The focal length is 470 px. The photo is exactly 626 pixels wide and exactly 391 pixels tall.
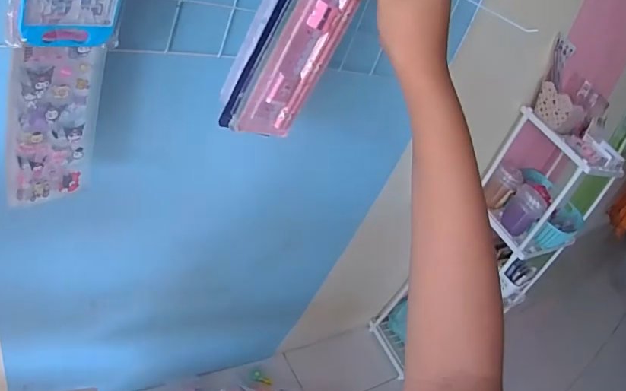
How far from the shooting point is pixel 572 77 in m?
1.01

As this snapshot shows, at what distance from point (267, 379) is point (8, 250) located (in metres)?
0.72

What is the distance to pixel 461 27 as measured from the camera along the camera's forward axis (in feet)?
2.23

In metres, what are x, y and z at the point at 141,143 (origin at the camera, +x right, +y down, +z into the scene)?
(-0.188, -0.059, 0.492)

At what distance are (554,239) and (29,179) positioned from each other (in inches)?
43.22

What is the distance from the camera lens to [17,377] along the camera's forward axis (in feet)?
2.12

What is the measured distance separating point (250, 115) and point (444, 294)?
235 millimetres

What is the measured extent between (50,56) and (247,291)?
63.2 centimetres

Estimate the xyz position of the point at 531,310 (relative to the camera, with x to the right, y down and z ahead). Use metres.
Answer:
(0.982, 0.464, 1.846)

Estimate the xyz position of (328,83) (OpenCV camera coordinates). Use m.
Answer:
(0.024, -0.144, 0.597)

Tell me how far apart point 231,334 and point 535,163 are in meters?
1.11

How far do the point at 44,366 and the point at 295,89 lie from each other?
0.64 meters

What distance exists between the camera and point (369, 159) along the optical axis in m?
0.78

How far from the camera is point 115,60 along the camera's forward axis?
40.5 centimetres

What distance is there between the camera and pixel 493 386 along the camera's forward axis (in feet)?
1.01

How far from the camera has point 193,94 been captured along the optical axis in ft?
1.58

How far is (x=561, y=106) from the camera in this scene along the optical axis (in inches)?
34.92

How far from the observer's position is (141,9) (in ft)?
1.28
